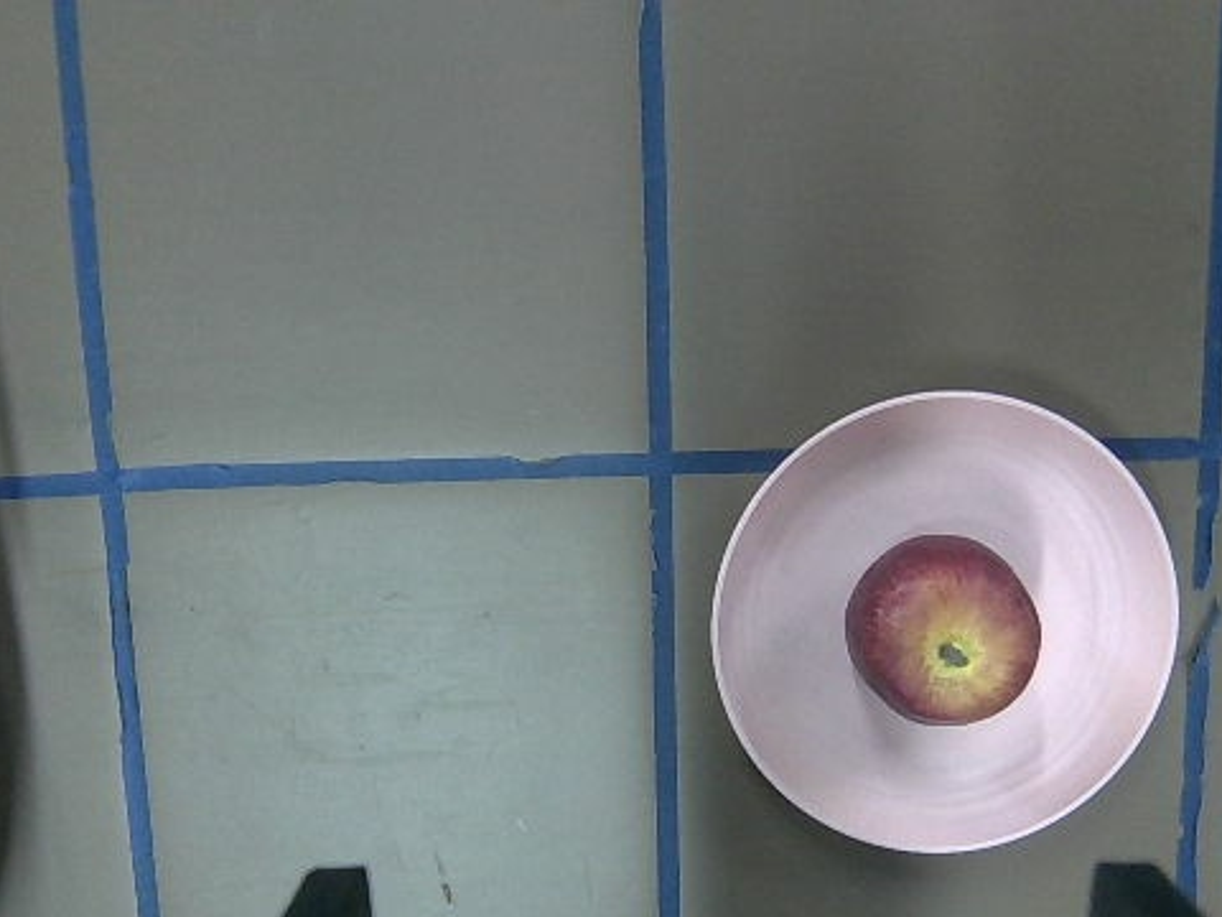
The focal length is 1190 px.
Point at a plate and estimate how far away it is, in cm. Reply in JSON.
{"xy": [991, 469], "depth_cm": 50.6}
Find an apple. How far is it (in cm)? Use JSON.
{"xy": [940, 612], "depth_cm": 45.2}
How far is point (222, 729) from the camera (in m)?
0.53
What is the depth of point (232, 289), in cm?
49.8
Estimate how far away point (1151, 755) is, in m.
0.54
